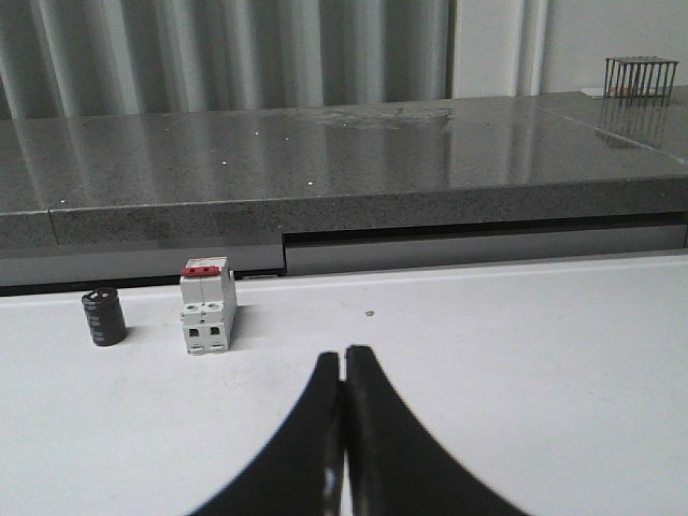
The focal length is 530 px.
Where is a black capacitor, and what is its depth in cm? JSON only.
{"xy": [101, 303], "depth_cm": 46.5}
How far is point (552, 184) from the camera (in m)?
0.554
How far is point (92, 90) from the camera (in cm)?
107.0
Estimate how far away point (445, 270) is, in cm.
59.2
